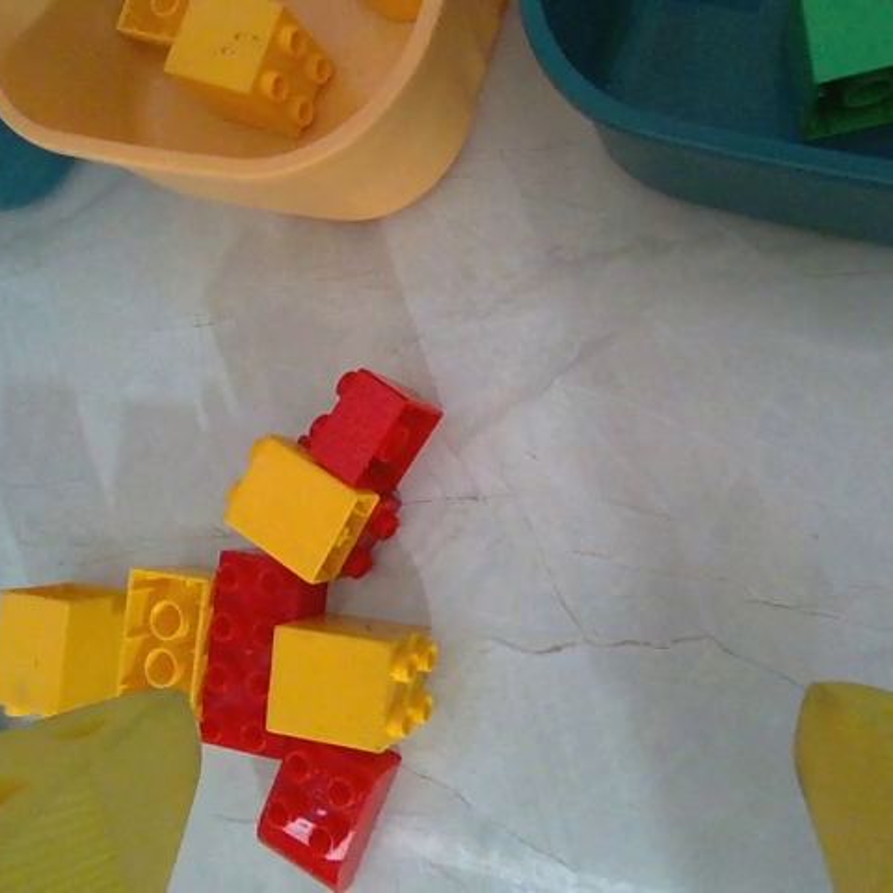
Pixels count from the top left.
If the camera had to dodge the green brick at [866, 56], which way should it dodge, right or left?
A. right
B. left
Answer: B.
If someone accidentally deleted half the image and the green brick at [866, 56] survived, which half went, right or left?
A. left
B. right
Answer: A.
